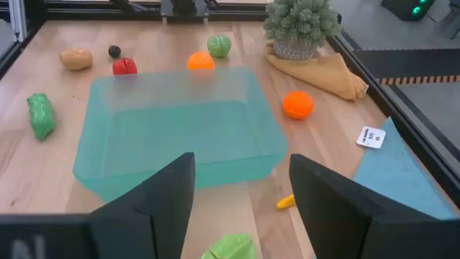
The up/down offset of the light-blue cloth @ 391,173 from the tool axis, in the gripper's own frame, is 0.143 metres down.
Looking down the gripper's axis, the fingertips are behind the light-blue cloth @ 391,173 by 0.228 metres.
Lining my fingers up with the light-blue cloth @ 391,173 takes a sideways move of 0.246 metres right.
